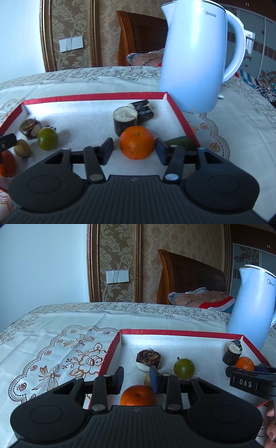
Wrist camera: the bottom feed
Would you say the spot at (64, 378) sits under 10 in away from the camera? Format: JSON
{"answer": true}
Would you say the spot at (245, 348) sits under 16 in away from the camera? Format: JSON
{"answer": true}
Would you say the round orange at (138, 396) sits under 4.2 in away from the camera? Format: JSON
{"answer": false}
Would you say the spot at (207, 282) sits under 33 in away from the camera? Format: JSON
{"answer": false}
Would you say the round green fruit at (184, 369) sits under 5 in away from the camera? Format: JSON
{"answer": false}
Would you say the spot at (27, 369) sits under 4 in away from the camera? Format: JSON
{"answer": false}
